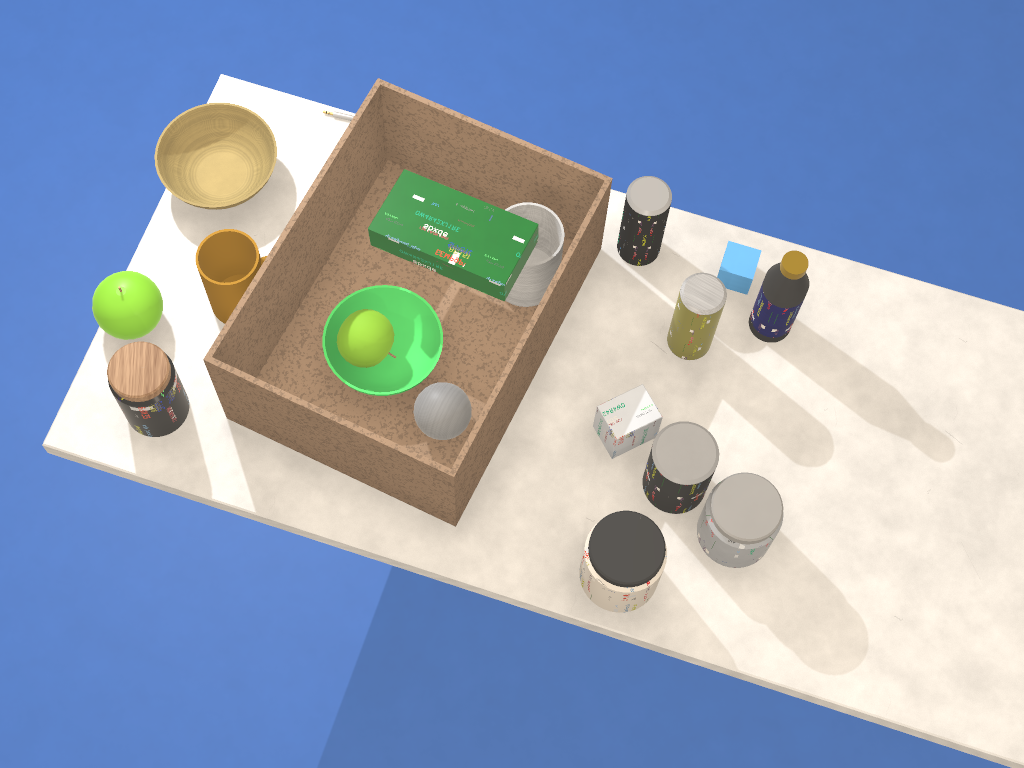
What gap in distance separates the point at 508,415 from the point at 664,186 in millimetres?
321

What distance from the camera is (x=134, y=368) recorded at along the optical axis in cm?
168.3

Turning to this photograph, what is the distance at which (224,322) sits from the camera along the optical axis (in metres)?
1.835

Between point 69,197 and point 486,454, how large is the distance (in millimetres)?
1372

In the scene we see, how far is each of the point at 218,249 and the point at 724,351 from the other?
2.010 ft

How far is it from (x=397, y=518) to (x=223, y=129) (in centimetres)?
55.5

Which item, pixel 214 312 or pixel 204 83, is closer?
pixel 214 312

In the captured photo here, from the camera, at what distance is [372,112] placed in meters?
1.792

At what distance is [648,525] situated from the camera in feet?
5.367

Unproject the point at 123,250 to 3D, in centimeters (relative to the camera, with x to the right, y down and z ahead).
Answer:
(-69.7, -23.9, 274.2)

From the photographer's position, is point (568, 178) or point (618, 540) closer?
point (618, 540)

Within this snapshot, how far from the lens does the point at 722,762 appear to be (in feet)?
7.917

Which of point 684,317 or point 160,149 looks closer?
point 684,317

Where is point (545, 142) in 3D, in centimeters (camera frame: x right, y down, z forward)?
(6.2, -45.0, 285.0)

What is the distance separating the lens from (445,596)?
98.72 inches

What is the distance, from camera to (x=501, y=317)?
1.847 m

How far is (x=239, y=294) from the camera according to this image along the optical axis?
1.760 meters
